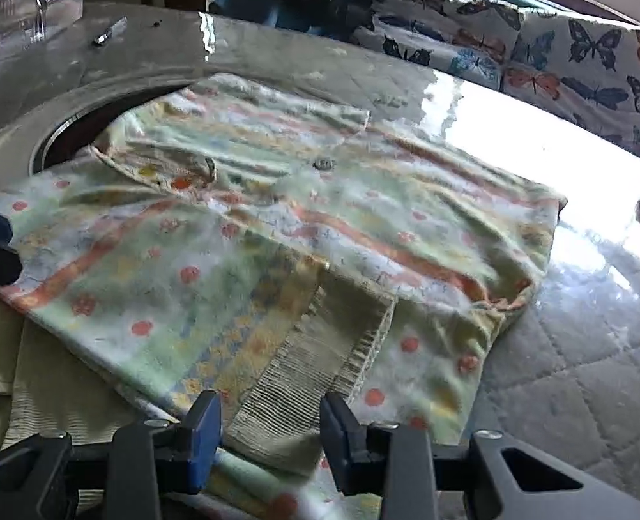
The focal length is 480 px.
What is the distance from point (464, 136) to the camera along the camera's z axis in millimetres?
413

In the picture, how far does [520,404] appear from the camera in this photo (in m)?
0.201

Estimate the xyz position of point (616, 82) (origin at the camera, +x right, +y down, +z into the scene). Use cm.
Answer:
(113.7, -68.2, 146.0)

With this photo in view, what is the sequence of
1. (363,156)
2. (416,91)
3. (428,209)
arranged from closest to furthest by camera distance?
(428,209), (363,156), (416,91)

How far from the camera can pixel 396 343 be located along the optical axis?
207 mm

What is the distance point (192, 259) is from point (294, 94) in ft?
0.880

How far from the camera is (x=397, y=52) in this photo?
163.7 cm

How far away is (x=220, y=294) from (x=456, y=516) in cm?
13.6

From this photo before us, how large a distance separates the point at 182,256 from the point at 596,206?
13.58 inches

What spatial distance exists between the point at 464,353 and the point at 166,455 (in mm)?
154

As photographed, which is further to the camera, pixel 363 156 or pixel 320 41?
pixel 320 41

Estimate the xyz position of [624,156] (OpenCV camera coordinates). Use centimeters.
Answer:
(37.3, -13.0, 48.2)

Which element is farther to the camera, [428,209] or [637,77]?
[637,77]

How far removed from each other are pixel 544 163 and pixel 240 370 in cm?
35.8

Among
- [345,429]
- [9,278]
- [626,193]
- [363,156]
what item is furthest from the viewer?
[626,193]

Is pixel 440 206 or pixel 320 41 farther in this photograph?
pixel 320 41

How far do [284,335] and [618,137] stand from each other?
181.5 cm

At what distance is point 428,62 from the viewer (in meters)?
1.607

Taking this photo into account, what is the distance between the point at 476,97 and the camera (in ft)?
1.662

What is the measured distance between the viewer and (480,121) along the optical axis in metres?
0.450

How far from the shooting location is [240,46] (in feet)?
1.773

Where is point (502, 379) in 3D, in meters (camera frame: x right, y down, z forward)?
(0.089, 0.056, 0.211)

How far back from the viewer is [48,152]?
1.056ft
